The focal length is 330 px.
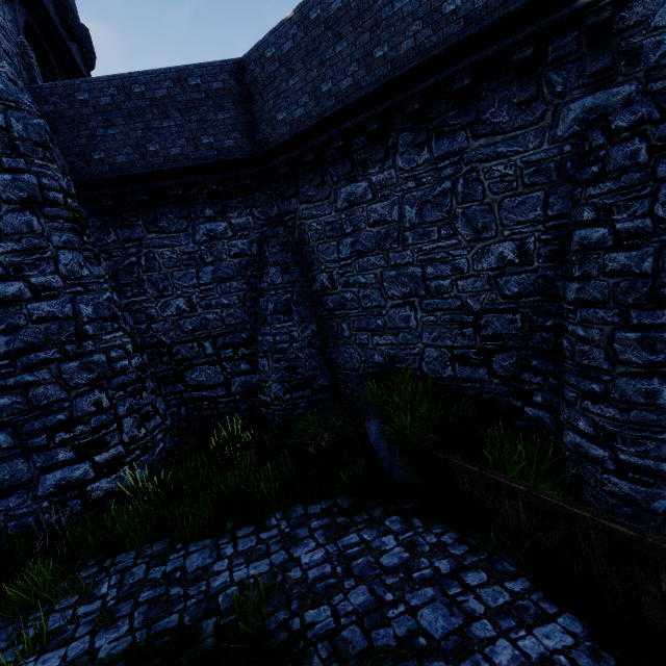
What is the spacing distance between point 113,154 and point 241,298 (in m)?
5.22

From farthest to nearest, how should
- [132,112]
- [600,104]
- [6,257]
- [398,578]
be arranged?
1. [132,112]
2. [6,257]
3. [600,104]
4. [398,578]

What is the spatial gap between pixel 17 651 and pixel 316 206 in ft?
32.7

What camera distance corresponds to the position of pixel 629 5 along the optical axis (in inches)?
196

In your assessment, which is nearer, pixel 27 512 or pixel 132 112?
pixel 27 512

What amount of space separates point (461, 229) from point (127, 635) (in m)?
8.86

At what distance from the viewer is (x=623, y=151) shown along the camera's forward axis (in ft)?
16.6

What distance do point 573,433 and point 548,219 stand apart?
388 centimetres

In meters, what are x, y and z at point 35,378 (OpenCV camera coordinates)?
(-6.28, 0.96, 7.04)

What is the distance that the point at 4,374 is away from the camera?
6930 mm

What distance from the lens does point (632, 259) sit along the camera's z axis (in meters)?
4.93

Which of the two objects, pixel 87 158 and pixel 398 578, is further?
pixel 87 158

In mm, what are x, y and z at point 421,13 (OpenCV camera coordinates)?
(1665, -5987, 6230)

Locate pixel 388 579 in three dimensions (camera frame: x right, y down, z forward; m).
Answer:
(0.77, 3.40, 4.60)

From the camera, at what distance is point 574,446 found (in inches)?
226

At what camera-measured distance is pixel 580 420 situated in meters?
5.57

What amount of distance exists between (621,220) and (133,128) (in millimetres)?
11503

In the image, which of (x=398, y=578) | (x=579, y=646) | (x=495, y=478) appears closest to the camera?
(x=579, y=646)

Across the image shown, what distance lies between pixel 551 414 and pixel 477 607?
3911 mm

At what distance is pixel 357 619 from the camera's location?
4078 mm

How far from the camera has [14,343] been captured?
688 cm

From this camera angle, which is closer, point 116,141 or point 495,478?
point 495,478

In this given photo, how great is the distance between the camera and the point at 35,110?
777 centimetres
